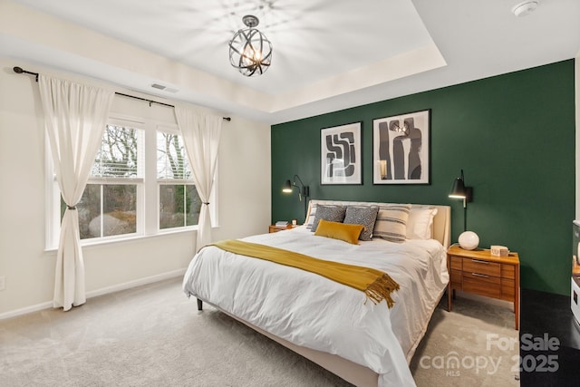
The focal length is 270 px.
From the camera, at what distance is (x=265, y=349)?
7.07 ft

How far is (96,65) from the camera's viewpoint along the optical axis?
2.77 meters

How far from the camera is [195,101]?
12.7ft

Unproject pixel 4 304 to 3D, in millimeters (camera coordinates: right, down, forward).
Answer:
(-2763, 1081, 2629)

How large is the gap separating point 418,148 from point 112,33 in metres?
3.62

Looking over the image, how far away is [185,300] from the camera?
3100mm

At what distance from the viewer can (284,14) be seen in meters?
2.33

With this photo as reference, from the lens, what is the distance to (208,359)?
2043 millimetres

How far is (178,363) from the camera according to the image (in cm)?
199

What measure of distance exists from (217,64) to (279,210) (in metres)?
2.76

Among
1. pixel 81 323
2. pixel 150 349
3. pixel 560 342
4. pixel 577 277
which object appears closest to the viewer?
pixel 560 342

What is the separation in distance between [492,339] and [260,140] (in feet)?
13.9

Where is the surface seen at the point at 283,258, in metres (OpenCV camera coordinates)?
(-0.06, 0.54, 2.24)

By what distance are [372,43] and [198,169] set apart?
2808 mm

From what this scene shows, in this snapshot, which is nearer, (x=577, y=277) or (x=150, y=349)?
(x=577, y=277)

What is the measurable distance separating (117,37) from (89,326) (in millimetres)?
2802

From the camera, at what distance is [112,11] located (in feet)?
7.60

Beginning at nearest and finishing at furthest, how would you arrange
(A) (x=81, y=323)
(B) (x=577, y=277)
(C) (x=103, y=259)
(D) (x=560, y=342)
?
(D) (x=560, y=342) → (B) (x=577, y=277) → (A) (x=81, y=323) → (C) (x=103, y=259)

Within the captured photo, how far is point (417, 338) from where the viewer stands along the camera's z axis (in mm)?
1918

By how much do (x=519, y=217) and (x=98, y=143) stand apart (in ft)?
15.3

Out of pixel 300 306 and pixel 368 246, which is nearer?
pixel 300 306

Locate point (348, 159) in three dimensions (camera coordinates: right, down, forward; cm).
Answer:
(90, -53, 416)

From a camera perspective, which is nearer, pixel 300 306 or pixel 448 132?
pixel 300 306
